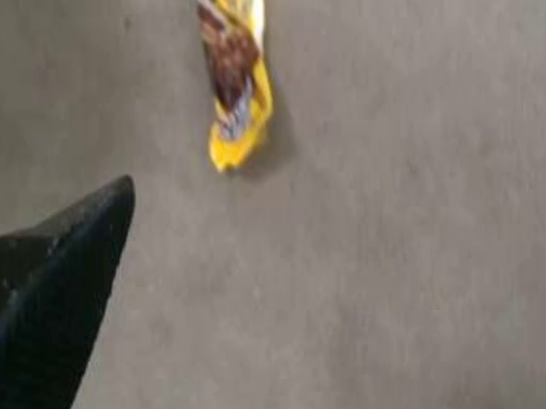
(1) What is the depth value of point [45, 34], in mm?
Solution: About 447 millimeters from the camera.
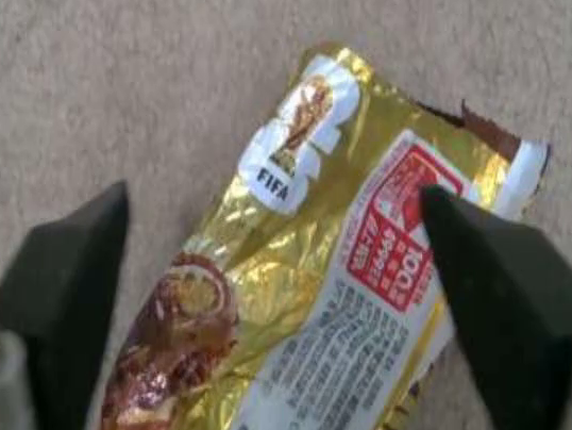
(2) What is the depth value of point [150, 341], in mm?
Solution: About 135 millimeters from the camera.
